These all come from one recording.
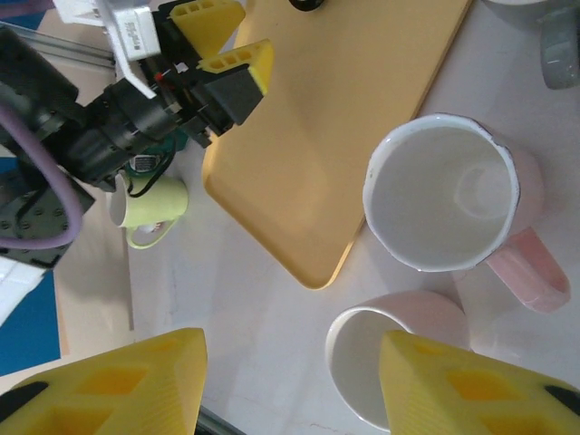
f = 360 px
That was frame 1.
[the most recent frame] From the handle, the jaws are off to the left as seen in the photo.
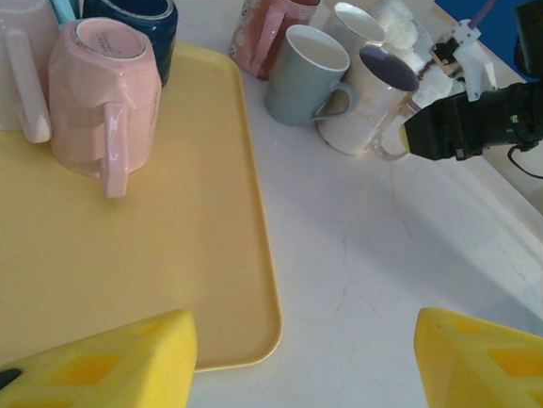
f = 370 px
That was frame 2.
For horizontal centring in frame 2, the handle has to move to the right.
